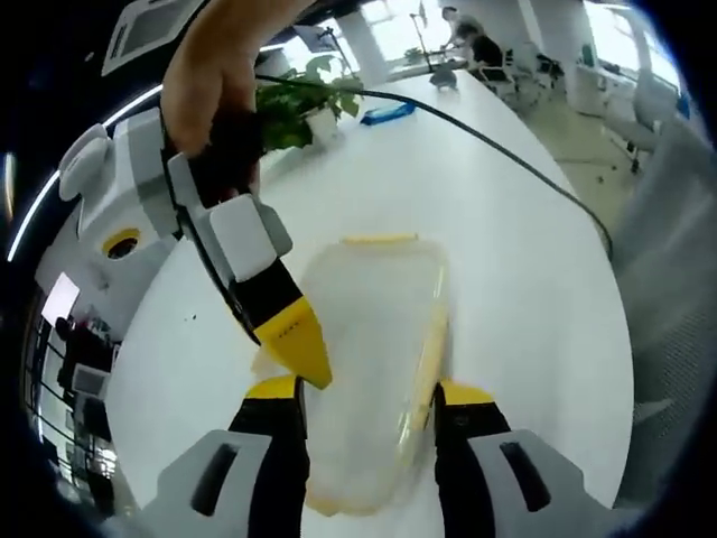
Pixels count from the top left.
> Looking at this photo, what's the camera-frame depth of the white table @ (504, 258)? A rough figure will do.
20 centimeters.
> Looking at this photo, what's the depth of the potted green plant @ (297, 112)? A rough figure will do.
50 centimeters.
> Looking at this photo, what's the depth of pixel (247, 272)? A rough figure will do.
8 centimeters.
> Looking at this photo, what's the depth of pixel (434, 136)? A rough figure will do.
43 centimeters.
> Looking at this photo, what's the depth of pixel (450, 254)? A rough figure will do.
23 centimeters.
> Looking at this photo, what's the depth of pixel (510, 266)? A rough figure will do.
19 centimeters.
